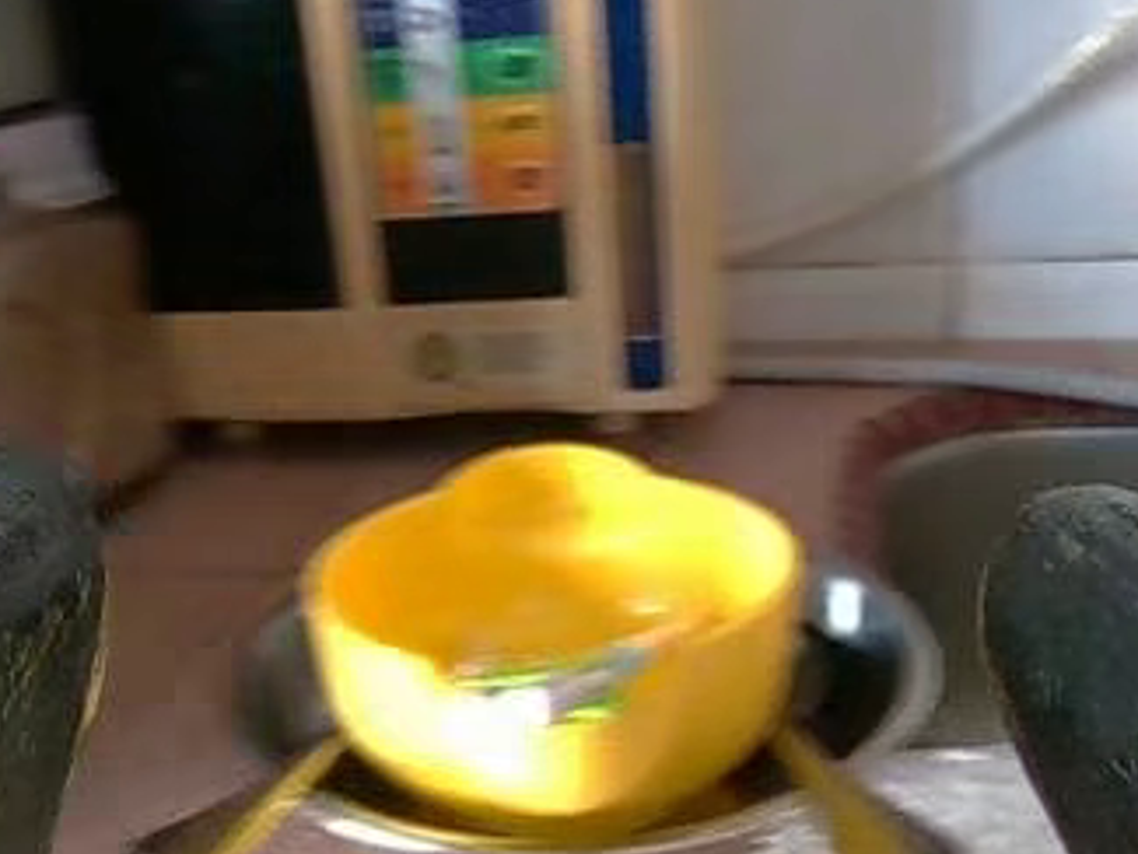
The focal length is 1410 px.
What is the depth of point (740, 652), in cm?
29.1
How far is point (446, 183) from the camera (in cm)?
50.6
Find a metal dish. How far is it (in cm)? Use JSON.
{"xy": [863, 691], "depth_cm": 32.1}
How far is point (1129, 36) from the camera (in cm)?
58.3
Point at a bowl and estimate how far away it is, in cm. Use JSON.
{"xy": [551, 568], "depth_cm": 37.3}
